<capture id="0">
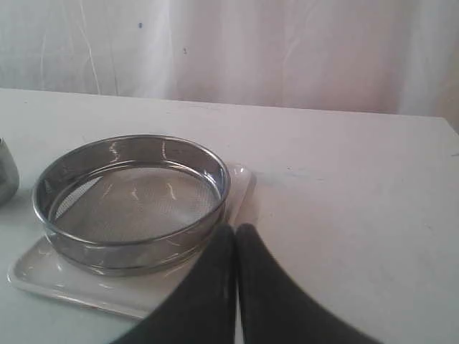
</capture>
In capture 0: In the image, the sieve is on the left.
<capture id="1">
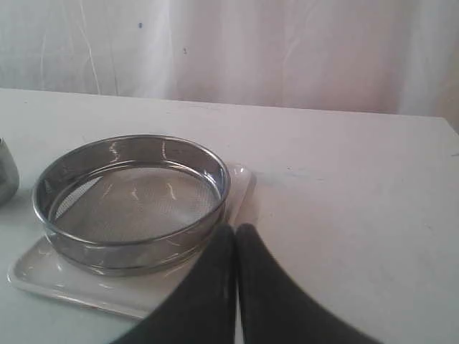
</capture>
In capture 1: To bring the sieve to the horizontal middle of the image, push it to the right.
